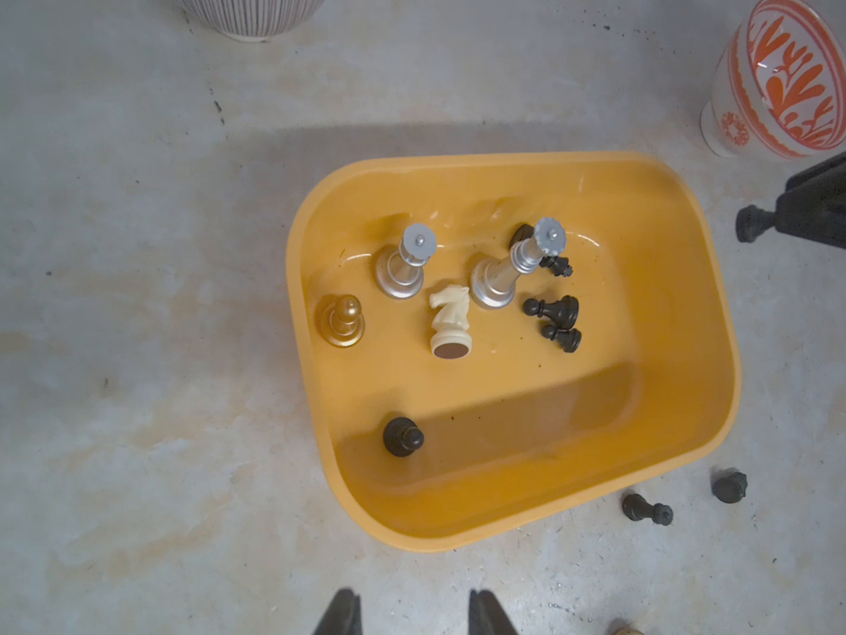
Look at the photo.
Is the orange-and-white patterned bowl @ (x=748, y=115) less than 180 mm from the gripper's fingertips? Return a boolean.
false
